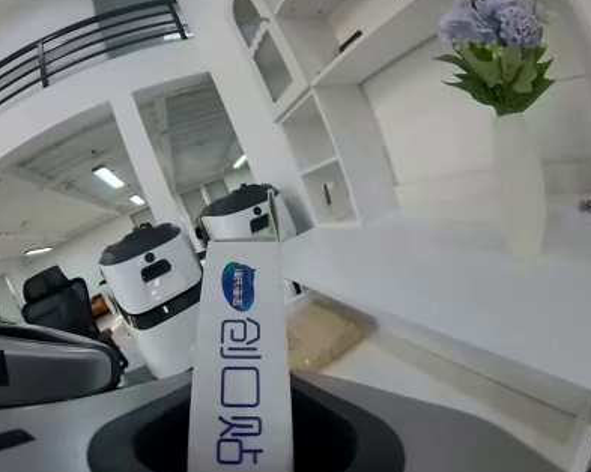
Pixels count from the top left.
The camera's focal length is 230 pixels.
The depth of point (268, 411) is 65 mm.
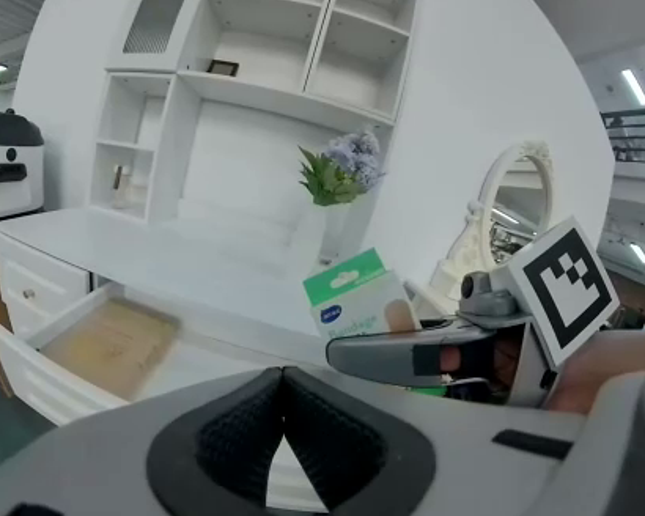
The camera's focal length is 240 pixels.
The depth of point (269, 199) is 918 mm.
